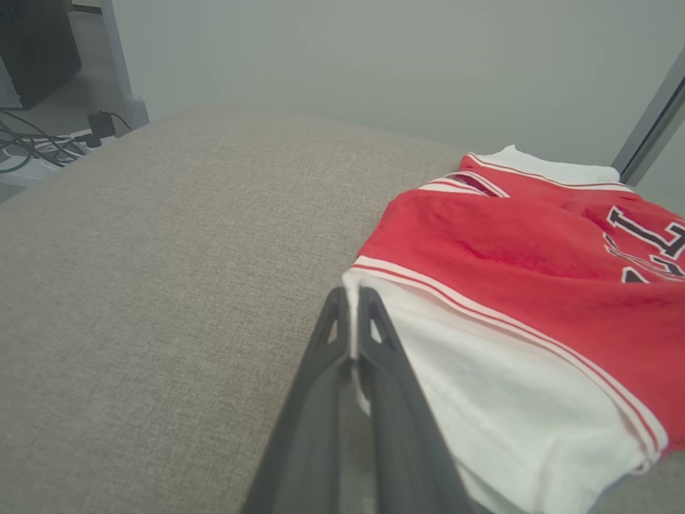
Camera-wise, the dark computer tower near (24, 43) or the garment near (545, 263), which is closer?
garment
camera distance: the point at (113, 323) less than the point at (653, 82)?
Yes.
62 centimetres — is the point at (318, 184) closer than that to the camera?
Yes.
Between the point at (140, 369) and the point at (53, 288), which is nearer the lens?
point at (140, 369)
